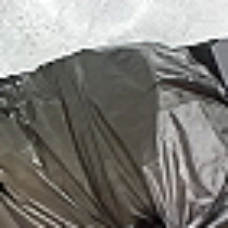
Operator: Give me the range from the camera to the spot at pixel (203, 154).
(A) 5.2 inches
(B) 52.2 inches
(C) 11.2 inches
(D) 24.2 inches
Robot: (A)
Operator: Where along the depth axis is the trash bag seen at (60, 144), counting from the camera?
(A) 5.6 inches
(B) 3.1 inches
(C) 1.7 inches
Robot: (A)
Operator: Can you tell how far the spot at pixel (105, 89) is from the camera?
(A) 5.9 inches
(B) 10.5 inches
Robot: (A)
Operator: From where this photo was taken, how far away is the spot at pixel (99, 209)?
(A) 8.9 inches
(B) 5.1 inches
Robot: (B)
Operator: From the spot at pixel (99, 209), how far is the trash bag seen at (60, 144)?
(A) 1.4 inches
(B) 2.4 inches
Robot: (A)
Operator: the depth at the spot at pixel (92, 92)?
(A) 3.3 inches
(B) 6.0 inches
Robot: (B)
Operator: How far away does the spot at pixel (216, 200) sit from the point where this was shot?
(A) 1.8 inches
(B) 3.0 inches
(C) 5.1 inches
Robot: (C)
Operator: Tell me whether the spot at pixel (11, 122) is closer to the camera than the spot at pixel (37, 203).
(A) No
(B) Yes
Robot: (A)
